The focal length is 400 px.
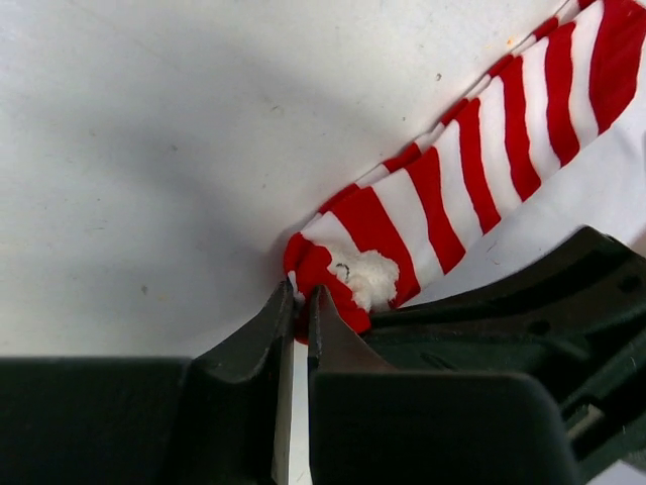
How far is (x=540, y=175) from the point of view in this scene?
21.8cm

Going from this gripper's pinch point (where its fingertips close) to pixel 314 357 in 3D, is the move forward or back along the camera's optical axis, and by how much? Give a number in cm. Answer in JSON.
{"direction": "back", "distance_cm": 6.8}

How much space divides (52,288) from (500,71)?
19.8 cm

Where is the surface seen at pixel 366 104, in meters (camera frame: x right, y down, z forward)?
(0.017, -0.054, 0.152)

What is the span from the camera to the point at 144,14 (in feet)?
0.34

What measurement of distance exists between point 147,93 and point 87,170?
0.03 m

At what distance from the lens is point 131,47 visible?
10.5 cm

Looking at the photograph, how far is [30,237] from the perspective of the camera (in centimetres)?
11.3

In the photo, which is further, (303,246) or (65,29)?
(303,246)

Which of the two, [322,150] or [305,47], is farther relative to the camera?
[322,150]

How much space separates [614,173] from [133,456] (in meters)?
0.36

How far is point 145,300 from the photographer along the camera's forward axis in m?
0.14

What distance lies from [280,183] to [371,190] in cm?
4.0

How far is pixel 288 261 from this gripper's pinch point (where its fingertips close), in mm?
15

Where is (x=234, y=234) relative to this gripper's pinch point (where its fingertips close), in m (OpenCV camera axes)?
(-0.026, -0.021, -0.002)

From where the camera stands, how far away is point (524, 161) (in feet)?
0.68

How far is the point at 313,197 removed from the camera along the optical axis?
0.16 m

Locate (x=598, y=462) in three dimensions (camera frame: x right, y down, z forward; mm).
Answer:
(108, 85, 153)

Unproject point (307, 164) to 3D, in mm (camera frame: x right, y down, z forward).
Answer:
(-5, -31, 150)

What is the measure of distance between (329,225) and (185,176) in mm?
60

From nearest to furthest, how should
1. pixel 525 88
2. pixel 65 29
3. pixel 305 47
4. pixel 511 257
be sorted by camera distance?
pixel 65 29
pixel 305 47
pixel 525 88
pixel 511 257

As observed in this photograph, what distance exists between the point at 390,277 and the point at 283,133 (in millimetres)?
84

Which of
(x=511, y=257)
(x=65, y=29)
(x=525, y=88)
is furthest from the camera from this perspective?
(x=511, y=257)

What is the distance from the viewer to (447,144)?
0.18 meters

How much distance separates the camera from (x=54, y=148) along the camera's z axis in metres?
0.11

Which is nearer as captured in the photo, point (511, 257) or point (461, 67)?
point (461, 67)

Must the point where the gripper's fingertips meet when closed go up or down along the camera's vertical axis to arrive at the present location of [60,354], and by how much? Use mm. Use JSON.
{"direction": "down", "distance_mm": 19}
